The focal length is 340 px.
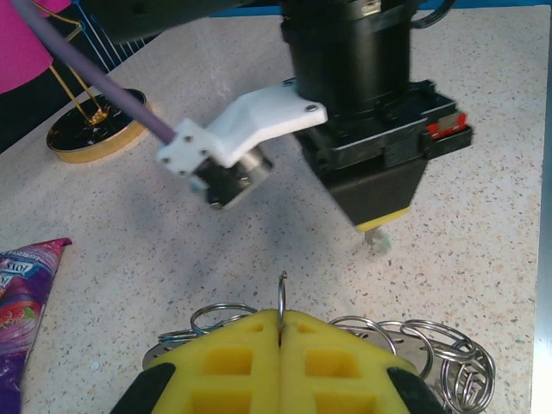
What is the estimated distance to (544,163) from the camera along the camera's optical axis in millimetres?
297

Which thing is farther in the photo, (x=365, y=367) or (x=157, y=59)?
(x=157, y=59)

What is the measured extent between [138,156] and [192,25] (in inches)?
17.31

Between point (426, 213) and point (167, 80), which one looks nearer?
point (426, 213)

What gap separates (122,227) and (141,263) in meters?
0.062

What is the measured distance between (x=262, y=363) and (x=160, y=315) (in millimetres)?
242

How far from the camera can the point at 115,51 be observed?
670 mm

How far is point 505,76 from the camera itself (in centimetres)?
38.6

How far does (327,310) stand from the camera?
0.252m

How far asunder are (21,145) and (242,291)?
0.489 m

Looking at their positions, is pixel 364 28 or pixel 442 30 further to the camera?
pixel 442 30

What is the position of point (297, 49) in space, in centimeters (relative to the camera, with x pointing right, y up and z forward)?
(0.9, 6.9, 14.7)

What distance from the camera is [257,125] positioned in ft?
0.499

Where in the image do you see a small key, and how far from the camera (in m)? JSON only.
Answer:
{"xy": [376, 244], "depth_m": 0.278}

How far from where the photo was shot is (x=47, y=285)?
31.7cm

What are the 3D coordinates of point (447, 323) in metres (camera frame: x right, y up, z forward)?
(0.117, -0.080, 0.227)

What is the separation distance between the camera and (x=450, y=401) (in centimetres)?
19.4

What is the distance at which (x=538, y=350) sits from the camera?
0.206 meters

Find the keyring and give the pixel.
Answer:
[431,349]
